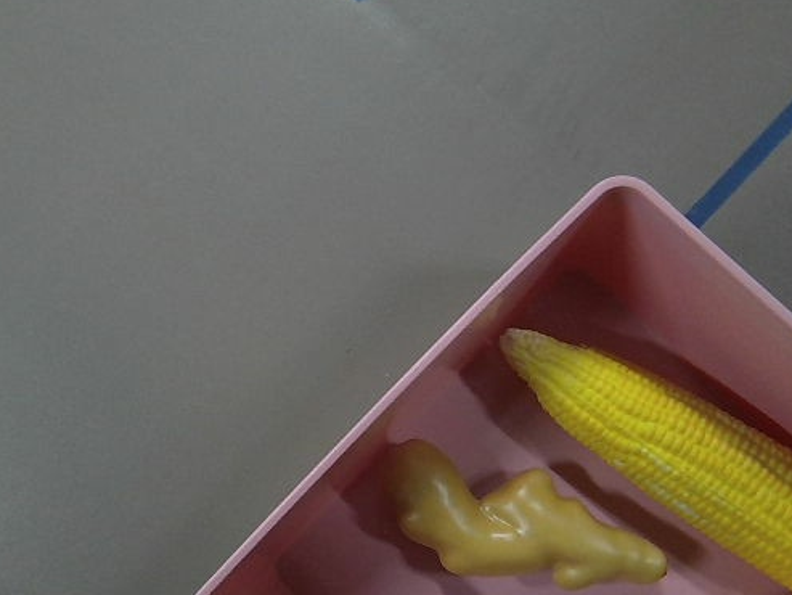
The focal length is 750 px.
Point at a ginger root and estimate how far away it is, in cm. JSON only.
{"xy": [522, 534], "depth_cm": 34.0}
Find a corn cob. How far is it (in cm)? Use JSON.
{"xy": [689, 462], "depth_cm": 32.0}
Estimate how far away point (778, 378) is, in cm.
30.9
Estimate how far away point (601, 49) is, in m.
0.38
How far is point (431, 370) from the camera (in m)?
0.30
